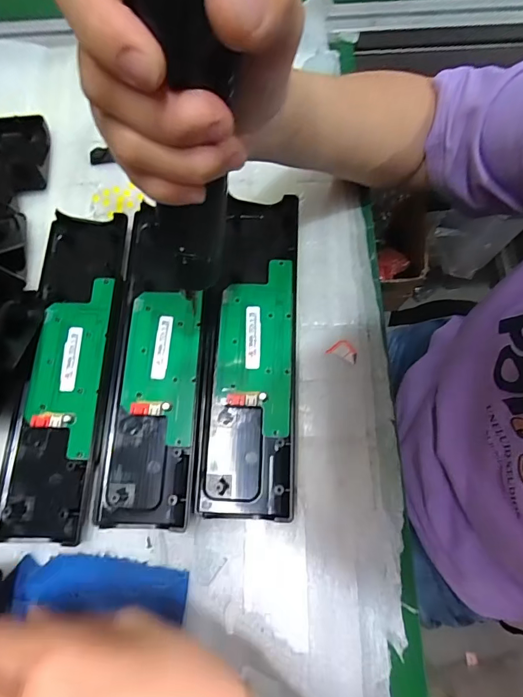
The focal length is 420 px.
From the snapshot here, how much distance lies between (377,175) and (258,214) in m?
0.099

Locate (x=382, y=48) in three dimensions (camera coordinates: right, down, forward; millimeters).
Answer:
(127, -314, 441)

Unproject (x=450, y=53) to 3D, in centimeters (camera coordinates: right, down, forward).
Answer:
(19.8, -30.9, 44.2)

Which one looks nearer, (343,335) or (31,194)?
(343,335)

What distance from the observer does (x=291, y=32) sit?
0.141 metres

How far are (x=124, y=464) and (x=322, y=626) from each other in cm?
16.8

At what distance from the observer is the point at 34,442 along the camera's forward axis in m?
0.300

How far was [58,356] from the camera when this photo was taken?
0.311 metres

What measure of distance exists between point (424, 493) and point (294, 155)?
1.054 ft

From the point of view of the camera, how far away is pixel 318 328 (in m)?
0.329

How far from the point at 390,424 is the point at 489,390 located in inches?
2.85

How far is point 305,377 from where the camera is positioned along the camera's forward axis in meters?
0.315

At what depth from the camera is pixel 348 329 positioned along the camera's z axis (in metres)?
0.329

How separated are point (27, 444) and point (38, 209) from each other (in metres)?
0.204

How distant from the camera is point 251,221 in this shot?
353mm

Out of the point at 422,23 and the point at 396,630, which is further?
the point at 422,23

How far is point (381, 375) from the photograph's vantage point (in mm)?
318

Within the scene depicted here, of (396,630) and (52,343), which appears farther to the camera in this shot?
(52,343)

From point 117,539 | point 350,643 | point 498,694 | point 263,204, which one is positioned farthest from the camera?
point 498,694

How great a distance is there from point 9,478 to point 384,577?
0.266 m

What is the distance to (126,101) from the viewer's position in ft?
0.451

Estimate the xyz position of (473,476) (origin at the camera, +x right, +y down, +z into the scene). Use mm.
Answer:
(164, 100, 323)

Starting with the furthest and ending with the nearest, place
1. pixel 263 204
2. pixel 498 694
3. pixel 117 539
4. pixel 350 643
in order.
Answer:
pixel 498 694, pixel 263 204, pixel 117 539, pixel 350 643
